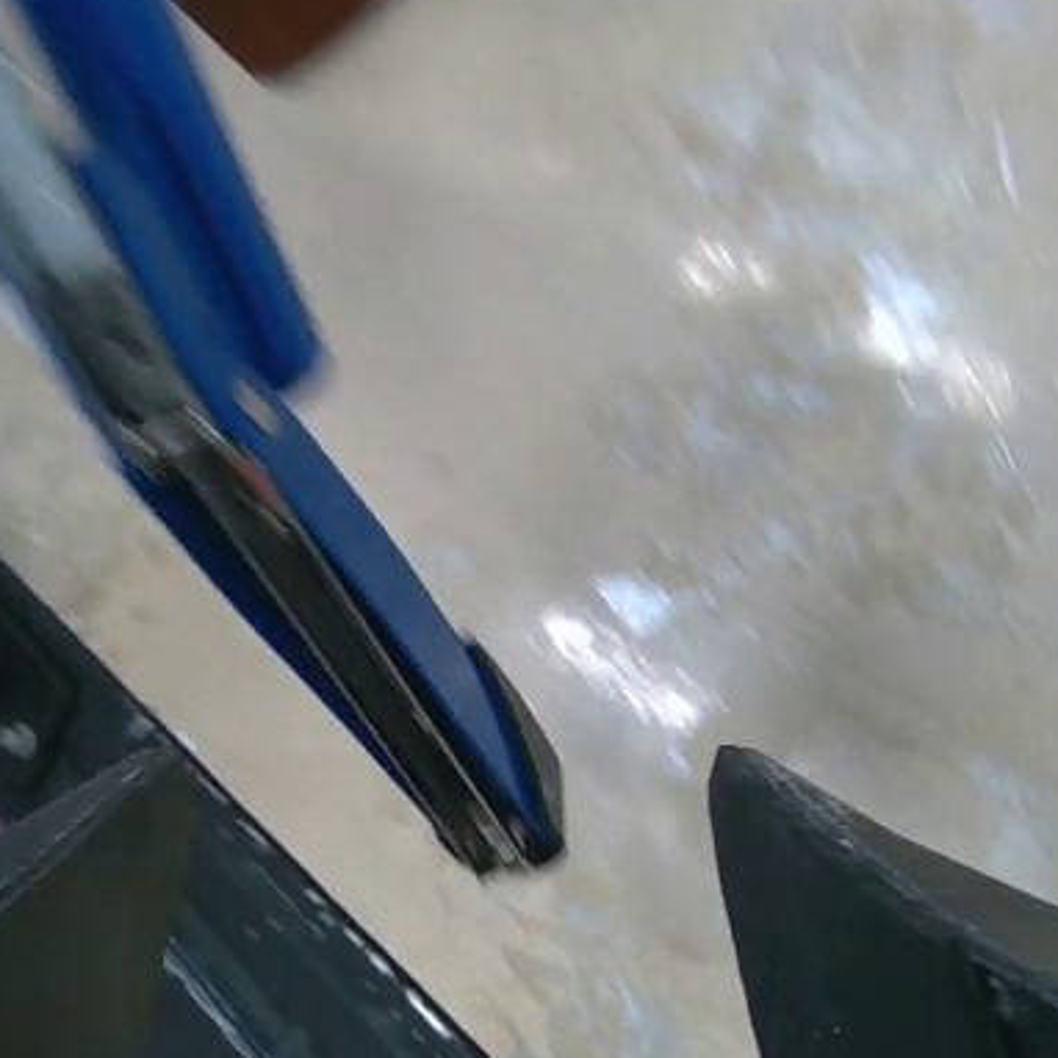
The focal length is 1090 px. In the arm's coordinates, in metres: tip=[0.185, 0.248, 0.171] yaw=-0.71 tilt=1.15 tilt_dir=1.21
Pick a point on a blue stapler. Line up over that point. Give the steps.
Blue stapler: pixel (134, 247)
Going straight down, the gripper lands at: (829, 785)
Gap right in the picture ~ -0.024 m
Gap up in the picture ~ 0.069 m
Picture right, in the arm's axes = (cos(yaw), sin(yaw)) = (cos(-0.71), sin(-0.71)) = (0.758, -0.652)
Picture up, in the arm's axes = (-sin(yaw), cos(yaw)) = (0.652, 0.758)
Move = gap right * picture right + gap up * picture up = -0.024 * (0.758, -0.652) + 0.069 * (0.652, 0.758) = (0.027, 0.068) m
New position = tip + move = (0.185, 0.248) + (0.027, 0.068) = (0.212, 0.316) m
Distance to move = sqrt(0.027**2 + 0.068**2) = 0.073 m
Lined up to begin with (within 0.02 m)? 0.073 >= 0.02, so no
